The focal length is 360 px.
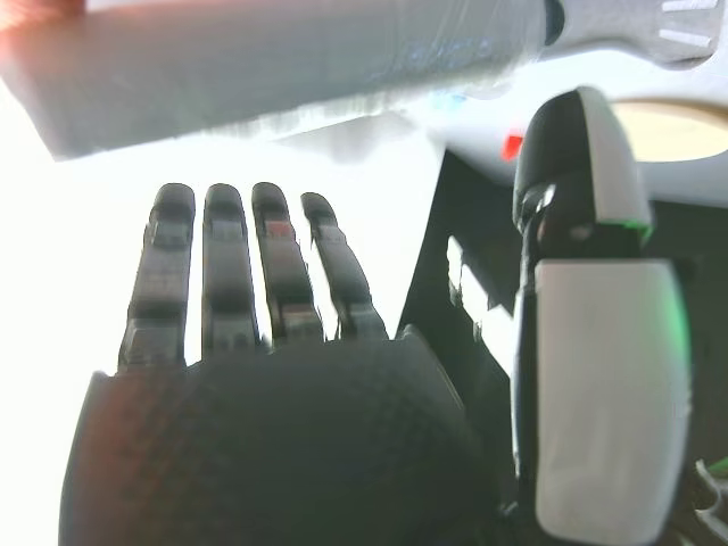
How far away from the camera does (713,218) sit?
1.850 ft

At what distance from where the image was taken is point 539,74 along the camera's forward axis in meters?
0.262

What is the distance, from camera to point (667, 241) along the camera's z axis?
0.603 metres

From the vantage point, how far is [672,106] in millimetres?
260

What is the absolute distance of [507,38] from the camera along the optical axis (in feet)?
0.289

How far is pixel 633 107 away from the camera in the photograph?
272 millimetres

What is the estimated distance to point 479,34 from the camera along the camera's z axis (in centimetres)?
8.5
